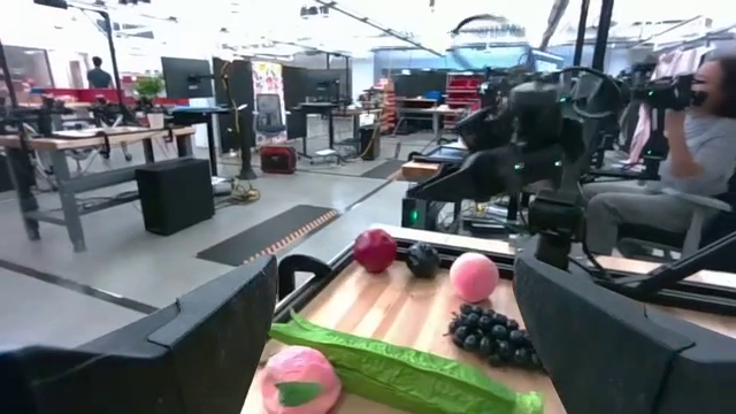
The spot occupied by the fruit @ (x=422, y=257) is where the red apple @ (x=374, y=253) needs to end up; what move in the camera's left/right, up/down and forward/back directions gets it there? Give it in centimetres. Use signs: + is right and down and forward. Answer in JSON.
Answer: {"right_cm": 8.8, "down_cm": 0.6, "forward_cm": -0.5}
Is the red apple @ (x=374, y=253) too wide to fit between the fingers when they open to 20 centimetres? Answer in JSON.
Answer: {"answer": false}
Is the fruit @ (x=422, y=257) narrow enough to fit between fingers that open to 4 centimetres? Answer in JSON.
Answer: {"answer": false}
